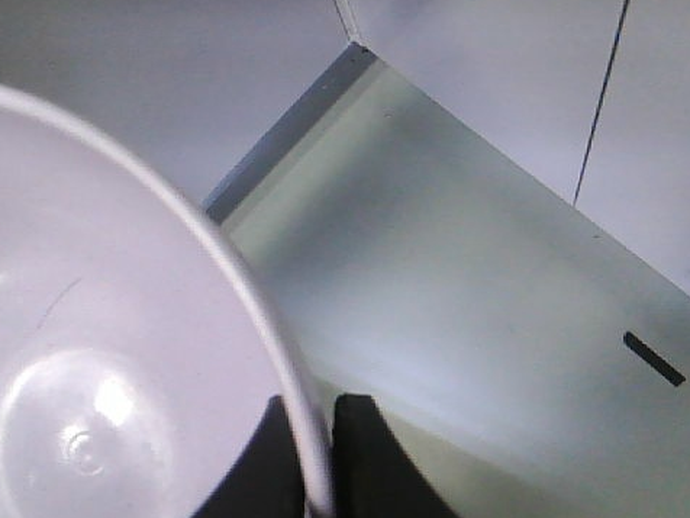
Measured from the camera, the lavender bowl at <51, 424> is 6.0 inches away.
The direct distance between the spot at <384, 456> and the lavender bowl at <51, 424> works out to 3.5 inches.
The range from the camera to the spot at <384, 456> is 3.7 inches.
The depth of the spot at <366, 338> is 44.6 inches.
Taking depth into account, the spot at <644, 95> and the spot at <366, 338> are 24.0 inches apart.
